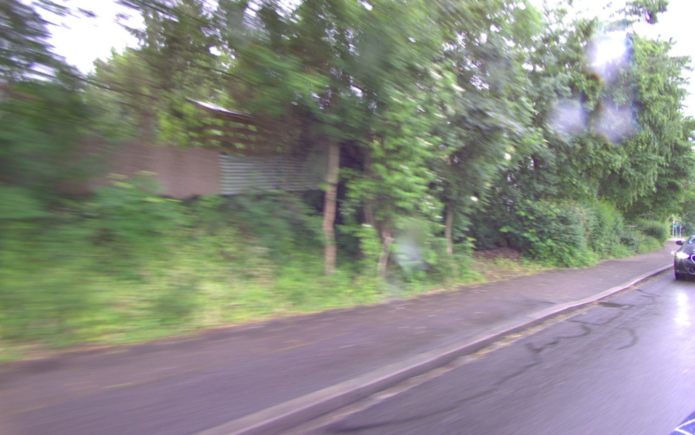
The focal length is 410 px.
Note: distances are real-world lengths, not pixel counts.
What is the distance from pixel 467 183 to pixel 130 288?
7.09m

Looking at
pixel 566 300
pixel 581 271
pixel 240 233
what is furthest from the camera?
pixel 581 271

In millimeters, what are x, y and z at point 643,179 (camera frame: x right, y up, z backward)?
(13311, 1645, -18246)

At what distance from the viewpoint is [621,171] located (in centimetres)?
1754

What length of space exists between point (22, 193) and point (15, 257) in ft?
2.66

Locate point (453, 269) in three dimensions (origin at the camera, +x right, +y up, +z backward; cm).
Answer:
(222, -104, -859)

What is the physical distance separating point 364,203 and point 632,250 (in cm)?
1766

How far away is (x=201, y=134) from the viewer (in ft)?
34.5

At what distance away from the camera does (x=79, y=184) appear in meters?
7.31

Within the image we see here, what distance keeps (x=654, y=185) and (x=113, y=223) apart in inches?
946

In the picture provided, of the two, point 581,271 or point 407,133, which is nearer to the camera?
point 407,133

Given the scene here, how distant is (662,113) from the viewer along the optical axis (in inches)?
682

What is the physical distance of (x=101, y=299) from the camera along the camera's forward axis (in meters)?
5.14

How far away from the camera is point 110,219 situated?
5691 millimetres

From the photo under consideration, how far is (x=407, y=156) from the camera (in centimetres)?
750

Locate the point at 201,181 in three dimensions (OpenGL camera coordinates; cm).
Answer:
(-308, 72, -877)

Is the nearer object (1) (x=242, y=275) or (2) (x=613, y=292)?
(1) (x=242, y=275)

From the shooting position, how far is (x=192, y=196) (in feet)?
28.7

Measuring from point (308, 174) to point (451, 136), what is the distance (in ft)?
14.9

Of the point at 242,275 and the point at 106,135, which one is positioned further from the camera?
the point at 106,135

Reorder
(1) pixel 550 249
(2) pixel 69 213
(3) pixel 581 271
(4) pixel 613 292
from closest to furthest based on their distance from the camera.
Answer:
(2) pixel 69 213 < (4) pixel 613 292 < (3) pixel 581 271 < (1) pixel 550 249

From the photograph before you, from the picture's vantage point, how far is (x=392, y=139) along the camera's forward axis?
7.01 m

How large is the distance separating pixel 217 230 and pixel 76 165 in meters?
2.91
